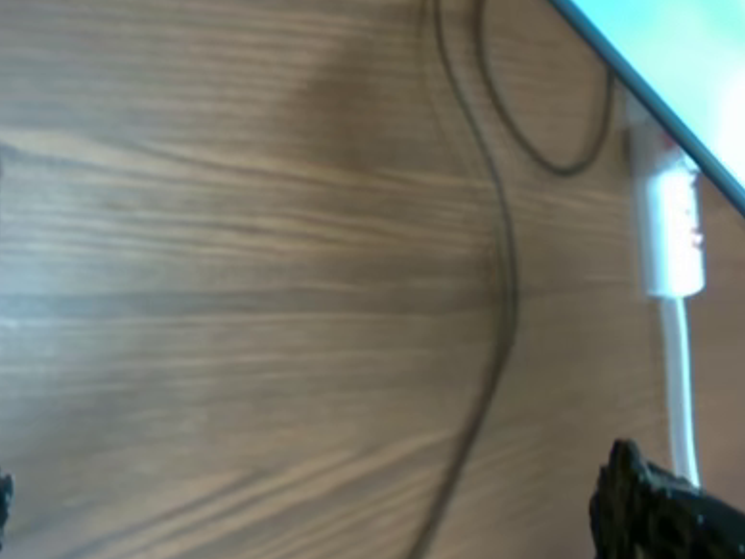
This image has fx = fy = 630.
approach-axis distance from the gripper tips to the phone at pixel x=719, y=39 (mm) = 164
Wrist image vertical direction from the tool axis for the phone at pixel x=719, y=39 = up
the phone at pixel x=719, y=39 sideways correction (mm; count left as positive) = -147
